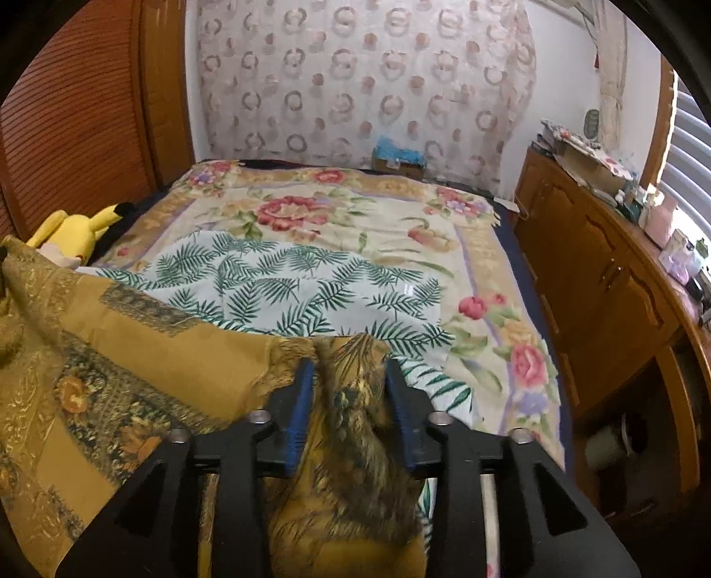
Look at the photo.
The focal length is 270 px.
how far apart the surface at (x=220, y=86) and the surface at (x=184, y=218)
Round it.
53 in.
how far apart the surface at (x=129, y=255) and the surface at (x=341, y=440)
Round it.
35 in.
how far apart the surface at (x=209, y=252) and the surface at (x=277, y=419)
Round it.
26 in.
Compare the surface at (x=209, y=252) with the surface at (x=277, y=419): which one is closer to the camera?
The surface at (x=277, y=419).
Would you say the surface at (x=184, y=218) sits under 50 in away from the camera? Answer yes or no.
Yes.
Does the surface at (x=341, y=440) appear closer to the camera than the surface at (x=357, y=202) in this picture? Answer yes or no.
Yes.
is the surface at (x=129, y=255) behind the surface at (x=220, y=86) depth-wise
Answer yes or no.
No.
